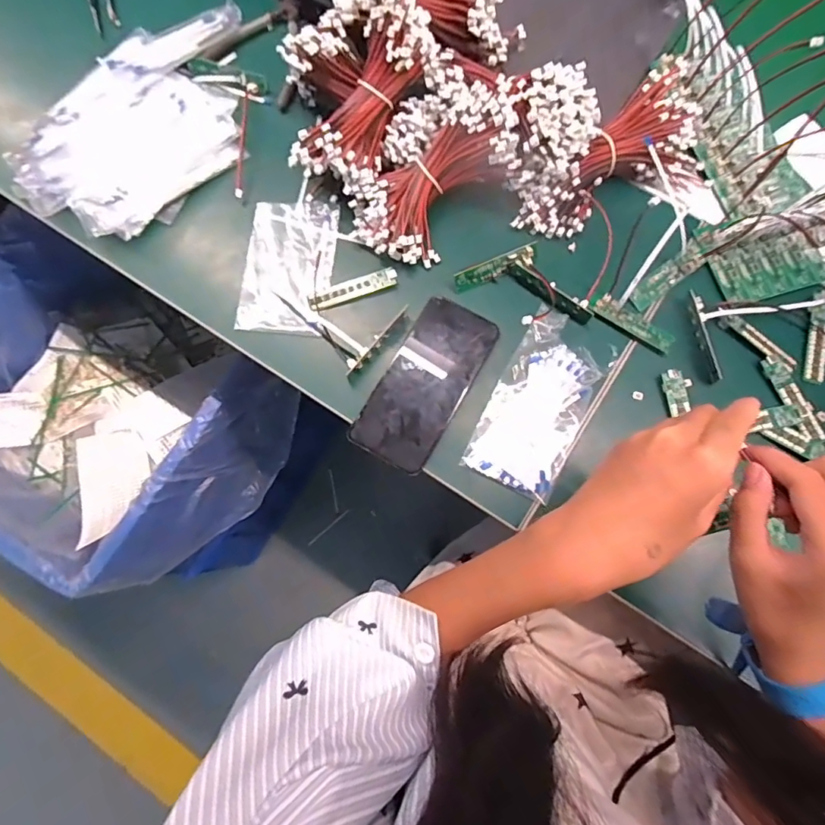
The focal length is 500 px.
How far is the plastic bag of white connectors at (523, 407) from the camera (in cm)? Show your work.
Opposite edges: (565, 317), (488, 477)
Actual size parallel to the image plane ≈ 15.5 cm
Apparent size = √((565 - 488)² + (477 - 317)²) = 178 px
Depth = focal length × actual size / apparent size = 500 × 15.5 / 178 = 43.5 cm
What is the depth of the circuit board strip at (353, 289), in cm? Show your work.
Opposite edges: (309, 304), (397, 275)
Actual size parallel to the image plane ≈ 8.6 cm
Apparent size = √((397 - 309)² + (304 - 275)²) = 93 px
Depth = focal length × actual size / apparent size = 500 × 8.6 / 93 = 46.2 cm
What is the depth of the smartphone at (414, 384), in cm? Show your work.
Opposite edges: (470, 309), (381, 460)
Actual size parallel to the image plane ≈ 15.4 cm
Apparent size = √((470 - 381)² + (460 - 309)²) = 175 px
Depth = focal length × actual size / apparent size = 500 × 15.4 / 175 = 44.0 cm
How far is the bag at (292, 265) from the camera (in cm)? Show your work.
Opposite edges: (309, 195), (284, 333)
Actual size parallel to the image plane ≈ 13.4 cm
Apparent size = √((309 - 284)² + (333 - 195)²) = 140 px
Depth = focal length × actual size / apparent size = 500 × 13.4 / 140 = 47.9 cm
